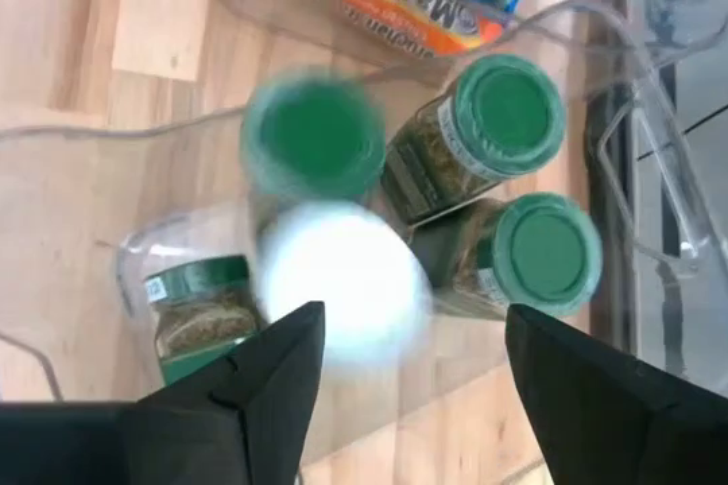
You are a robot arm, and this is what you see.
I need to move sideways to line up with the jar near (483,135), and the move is 31 mm to the right.
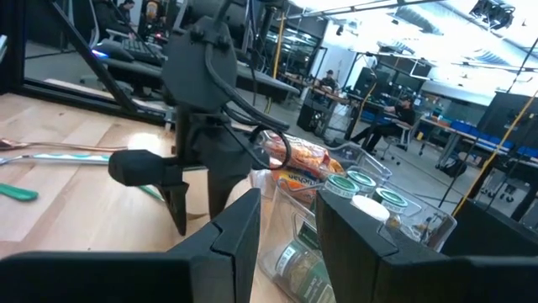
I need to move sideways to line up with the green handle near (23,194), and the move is 264 mm to the left.
